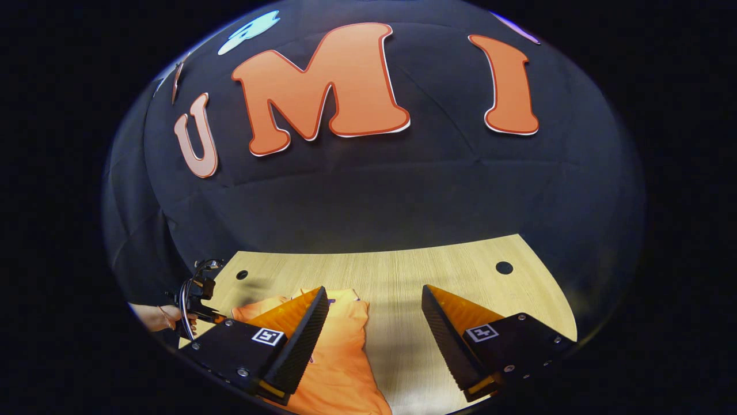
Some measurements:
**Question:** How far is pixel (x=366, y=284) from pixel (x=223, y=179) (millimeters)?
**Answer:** 557 millimeters.

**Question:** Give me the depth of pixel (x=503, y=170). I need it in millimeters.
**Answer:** 356 millimeters.

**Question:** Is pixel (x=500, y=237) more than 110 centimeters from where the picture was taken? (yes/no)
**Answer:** No.

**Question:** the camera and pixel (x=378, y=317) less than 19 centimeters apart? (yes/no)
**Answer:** No.

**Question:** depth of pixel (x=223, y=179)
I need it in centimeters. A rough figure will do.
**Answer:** 43 centimeters.

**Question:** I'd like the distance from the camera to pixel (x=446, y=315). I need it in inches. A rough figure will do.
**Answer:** 4 inches.

